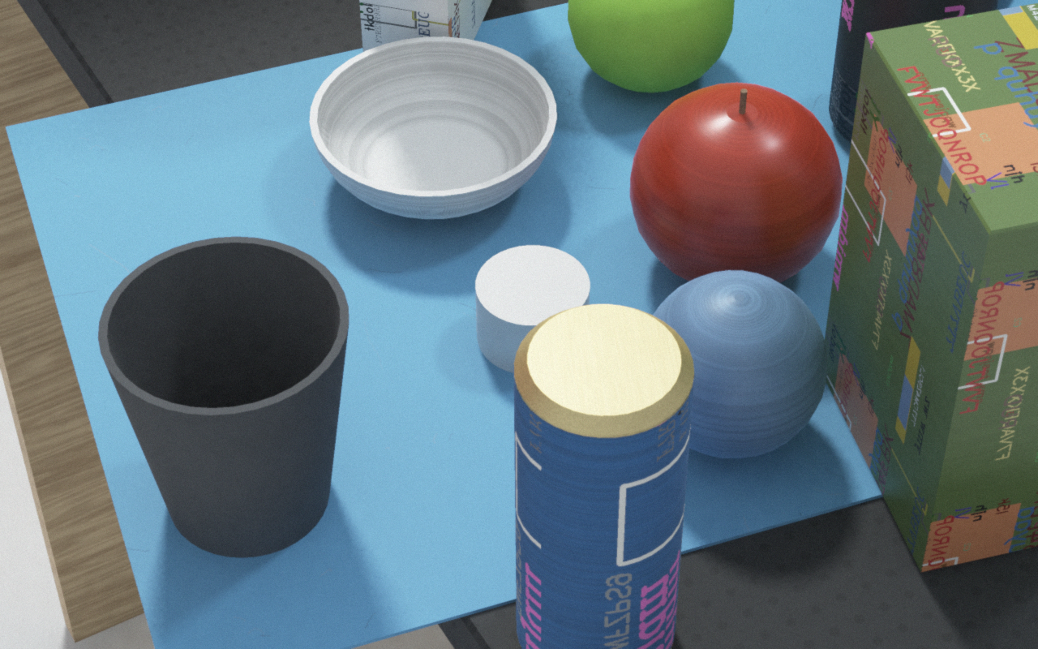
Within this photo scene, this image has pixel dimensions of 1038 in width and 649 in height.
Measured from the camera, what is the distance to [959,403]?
27.10 inches

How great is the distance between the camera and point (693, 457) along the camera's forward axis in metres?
0.787

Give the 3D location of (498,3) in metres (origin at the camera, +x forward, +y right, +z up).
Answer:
(0.979, -0.009, 0.144)

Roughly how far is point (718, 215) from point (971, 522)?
0.481 ft

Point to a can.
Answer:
(600, 479)

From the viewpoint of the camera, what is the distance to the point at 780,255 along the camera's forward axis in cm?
80.7

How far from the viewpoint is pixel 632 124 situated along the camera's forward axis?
0.917 metres

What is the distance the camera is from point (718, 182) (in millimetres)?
795

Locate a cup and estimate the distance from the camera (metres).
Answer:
(231, 355), 0.769 metres

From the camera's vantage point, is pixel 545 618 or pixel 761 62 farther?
pixel 761 62

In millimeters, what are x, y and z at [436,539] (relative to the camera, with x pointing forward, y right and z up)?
(762, -29, -75)

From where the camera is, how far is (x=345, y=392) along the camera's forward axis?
0.811 meters

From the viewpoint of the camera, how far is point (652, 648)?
27.77 inches

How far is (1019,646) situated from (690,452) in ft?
0.446

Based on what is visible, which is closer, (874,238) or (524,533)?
(524,533)

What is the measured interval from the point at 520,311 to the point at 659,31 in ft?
0.503

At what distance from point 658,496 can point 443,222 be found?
0.254 metres

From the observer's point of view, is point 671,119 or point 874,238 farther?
point 671,119

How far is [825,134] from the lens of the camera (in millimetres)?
819
